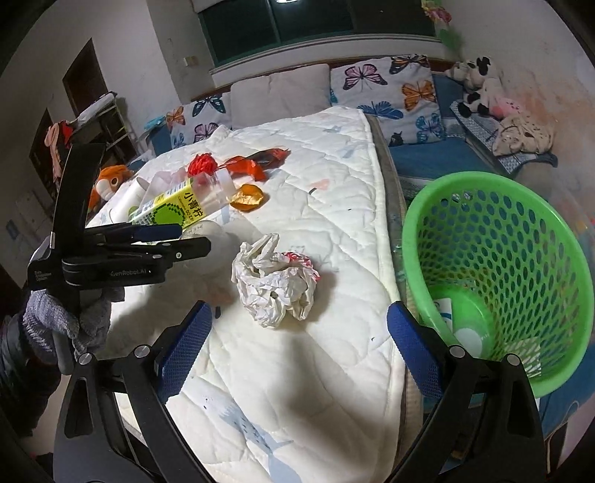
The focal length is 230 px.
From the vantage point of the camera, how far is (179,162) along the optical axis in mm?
536

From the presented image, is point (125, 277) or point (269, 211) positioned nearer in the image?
point (125, 277)

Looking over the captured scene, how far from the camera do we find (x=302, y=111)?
3.359 ft

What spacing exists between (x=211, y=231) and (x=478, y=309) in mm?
473

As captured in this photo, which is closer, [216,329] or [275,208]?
[216,329]

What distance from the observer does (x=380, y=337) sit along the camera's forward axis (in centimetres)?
13.9

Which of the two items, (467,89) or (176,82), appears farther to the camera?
(176,82)

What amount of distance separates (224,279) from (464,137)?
133.4 cm

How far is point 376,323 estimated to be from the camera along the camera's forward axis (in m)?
0.15

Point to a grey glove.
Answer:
[56, 320]

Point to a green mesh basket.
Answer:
(521,230)

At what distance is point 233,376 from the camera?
0.14 metres

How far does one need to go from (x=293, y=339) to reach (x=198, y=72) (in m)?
2.20

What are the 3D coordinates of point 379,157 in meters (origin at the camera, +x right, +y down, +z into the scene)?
(0.124, -0.128, 0.326)

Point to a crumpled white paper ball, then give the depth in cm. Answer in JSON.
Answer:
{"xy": [275, 282], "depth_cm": 14.6}

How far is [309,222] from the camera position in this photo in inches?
9.39

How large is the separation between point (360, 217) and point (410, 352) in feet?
0.53

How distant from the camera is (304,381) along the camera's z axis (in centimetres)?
13.1

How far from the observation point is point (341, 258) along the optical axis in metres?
0.20

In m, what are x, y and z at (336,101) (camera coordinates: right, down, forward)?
(0.183, -0.687, 0.985)
